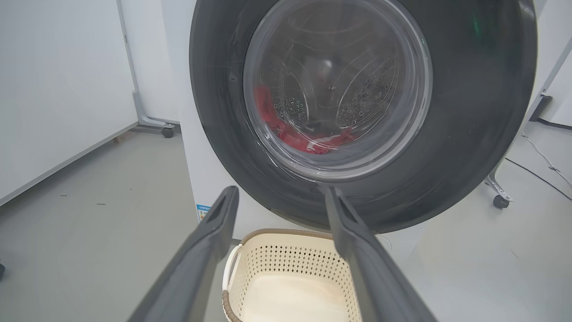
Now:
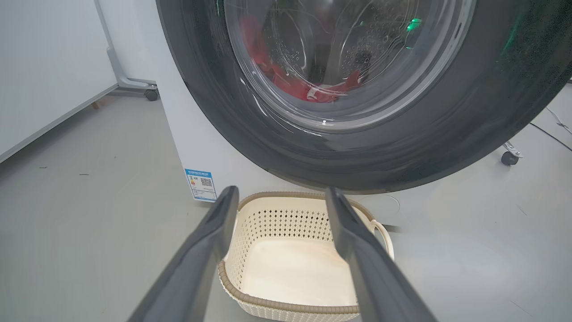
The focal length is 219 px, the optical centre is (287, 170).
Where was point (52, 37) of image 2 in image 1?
[87, 80]
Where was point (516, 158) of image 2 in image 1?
[507, 202]
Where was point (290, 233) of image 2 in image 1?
[289, 269]
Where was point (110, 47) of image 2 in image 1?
[135, 90]
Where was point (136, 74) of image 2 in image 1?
[156, 114]
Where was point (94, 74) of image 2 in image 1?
[118, 112]
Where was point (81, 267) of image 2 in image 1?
[92, 292]
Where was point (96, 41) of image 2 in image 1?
[124, 85]
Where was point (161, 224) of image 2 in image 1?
[169, 254]
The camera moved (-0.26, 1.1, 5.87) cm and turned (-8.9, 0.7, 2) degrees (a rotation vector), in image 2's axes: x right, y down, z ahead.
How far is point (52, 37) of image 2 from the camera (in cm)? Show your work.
Same point in image 1: (87, 80)
Lens distortion: too large to triangulate
Depth ≈ 65.4 cm
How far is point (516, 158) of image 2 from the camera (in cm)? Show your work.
Same point in image 1: (507, 202)
Lens distortion: too large to triangulate
Depth ≈ 82.2 cm
